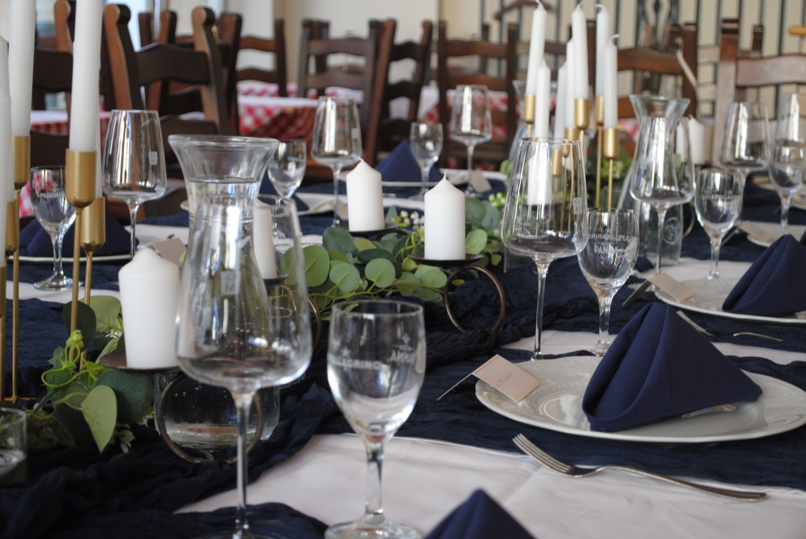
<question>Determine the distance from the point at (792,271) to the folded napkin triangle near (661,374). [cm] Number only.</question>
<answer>47.5</answer>
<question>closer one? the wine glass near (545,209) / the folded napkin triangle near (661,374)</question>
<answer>folded napkin triangle</answer>
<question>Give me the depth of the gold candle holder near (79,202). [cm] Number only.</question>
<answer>121.6</answer>
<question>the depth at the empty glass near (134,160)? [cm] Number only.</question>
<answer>169.1</answer>
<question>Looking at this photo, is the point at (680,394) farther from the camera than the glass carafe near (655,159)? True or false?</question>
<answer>false</answer>
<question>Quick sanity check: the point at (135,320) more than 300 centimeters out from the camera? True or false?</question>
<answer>false</answer>
